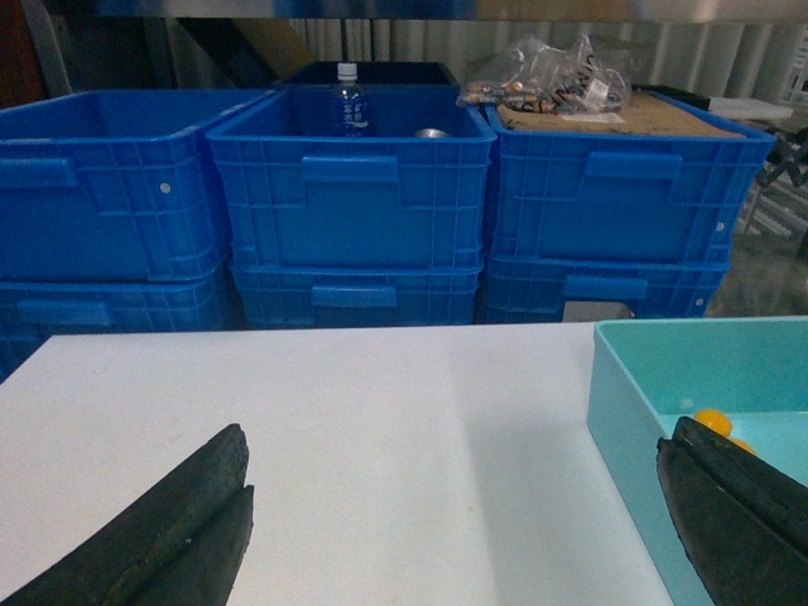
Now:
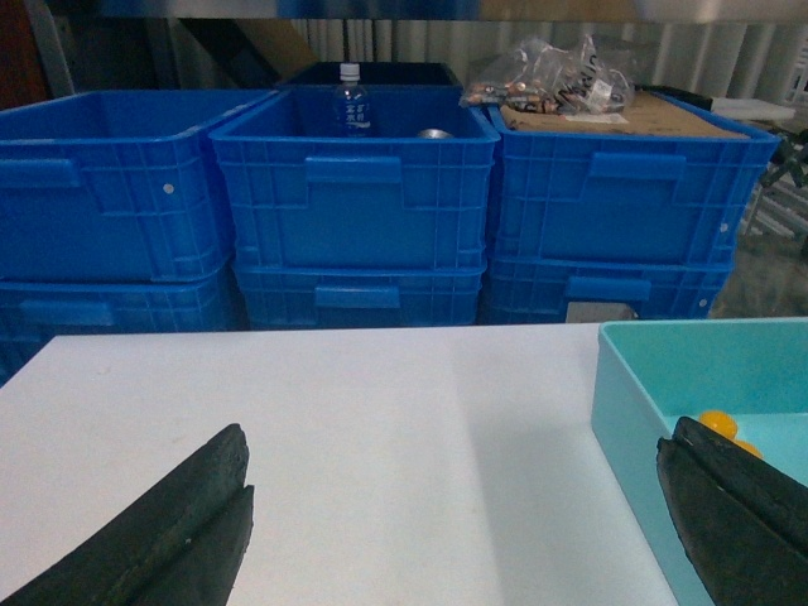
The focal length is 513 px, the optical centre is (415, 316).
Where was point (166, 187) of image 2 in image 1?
[162, 186]
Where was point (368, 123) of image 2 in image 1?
[365, 122]
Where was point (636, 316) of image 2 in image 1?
[633, 315]
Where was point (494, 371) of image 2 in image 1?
[491, 370]
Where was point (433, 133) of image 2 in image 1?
[430, 132]
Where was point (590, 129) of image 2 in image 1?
[586, 128]
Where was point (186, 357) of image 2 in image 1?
[183, 357]
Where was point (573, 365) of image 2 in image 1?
[570, 364]
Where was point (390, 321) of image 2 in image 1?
[388, 320]
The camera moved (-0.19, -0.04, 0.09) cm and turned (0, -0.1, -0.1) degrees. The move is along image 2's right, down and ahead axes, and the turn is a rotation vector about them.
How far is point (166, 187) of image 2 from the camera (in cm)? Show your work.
Same point in image 1: (162, 186)
Lens distortion: small
Without the rotation = (162, 186) rotated by (0, 0.1, 0.1) degrees = (163, 186)
Parallax in x = 163 − 166 = -3 px, too small to triangulate
Depth by eye ≈ 51.9 cm
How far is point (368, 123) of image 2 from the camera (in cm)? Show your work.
Same point in image 1: (365, 122)
Lens distortion: small
Without the rotation = (365, 122) rotated by (0, 0.1, 0.1) degrees = (366, 122)
Parallax in x = 366 − 368 = -2 px, too small to triangulate
Depth by eye ≈ 84.1 cm
